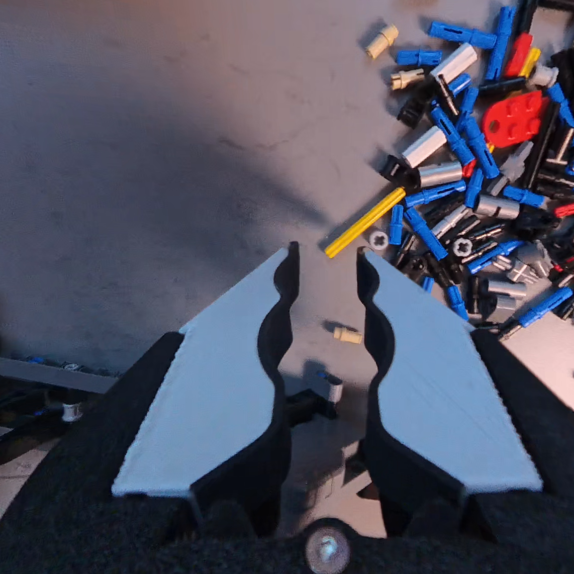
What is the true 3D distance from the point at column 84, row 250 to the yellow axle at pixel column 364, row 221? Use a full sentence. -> Measured point to point, the point at column 84, row 250 and the yellow axle at pixel column 364, row 221 are 11.6 cm apart.
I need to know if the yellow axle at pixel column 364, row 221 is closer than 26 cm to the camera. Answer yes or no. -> yes
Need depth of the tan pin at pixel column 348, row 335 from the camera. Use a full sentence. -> The tan pin at pixel column 348, row 335 is at a depth of 16.9 cm.
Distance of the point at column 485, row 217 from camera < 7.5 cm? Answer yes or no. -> no
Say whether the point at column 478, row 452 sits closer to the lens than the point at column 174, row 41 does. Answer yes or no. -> yes
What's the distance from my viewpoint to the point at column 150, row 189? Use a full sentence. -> The estimated depth of the point at column 150, row 189 from the camera is 17.0 cm.
